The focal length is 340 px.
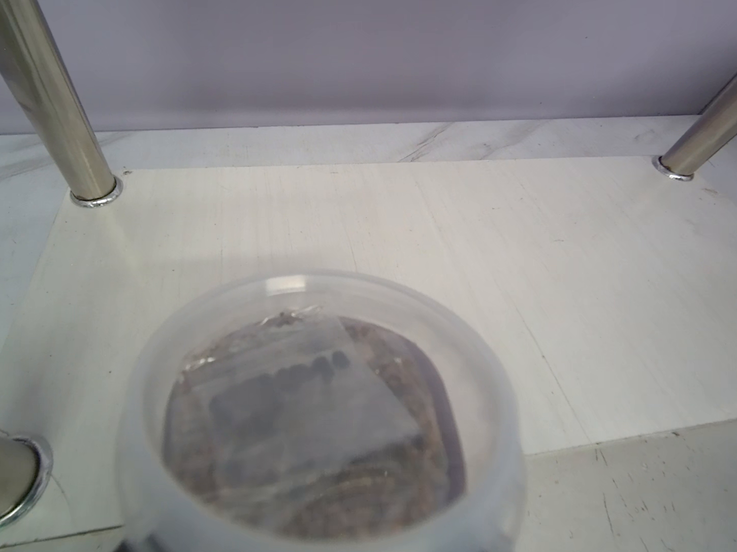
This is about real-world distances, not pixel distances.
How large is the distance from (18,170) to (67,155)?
0.639 ft

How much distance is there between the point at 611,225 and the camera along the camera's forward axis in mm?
278

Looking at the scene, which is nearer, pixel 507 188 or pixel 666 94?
pixel 507 188

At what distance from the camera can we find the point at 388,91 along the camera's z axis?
0.437 meters

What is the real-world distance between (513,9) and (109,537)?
1.764 feet

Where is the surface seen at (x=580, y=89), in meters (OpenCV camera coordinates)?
(0.288, -0.245, 0.524)

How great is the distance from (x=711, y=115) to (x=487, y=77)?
0.231 m

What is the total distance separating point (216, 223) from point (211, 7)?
247 mm

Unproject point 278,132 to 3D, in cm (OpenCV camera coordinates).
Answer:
(-10.6, -15.5, 38.0)

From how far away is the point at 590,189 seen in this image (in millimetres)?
300

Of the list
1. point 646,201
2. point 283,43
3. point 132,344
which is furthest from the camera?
point 283,43

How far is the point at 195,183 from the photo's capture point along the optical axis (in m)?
0.219

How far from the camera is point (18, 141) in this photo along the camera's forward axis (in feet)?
0.961

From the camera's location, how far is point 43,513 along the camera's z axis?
11.1 cm

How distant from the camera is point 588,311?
226mm

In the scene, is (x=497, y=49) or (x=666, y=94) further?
(x=666, y=94)

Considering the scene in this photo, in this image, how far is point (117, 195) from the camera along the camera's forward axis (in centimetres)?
19.8

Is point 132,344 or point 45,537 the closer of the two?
point 45,537

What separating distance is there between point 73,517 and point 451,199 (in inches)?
10.32

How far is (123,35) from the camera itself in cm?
29.8

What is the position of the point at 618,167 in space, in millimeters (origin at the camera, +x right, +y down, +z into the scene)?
(209, -88, 329)

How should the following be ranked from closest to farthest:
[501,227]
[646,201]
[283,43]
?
[501,227], [646,201], [283,43]

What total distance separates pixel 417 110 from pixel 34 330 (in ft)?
1.509
